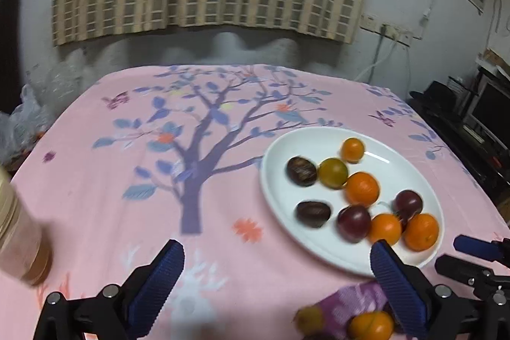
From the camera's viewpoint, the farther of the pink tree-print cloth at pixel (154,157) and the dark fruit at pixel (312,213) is the pink tree-print cloth.
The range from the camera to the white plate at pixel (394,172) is 34.5 cm.
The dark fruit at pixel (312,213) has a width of 3.7 cm.
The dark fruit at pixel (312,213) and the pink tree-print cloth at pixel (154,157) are 22.4 cm apart.
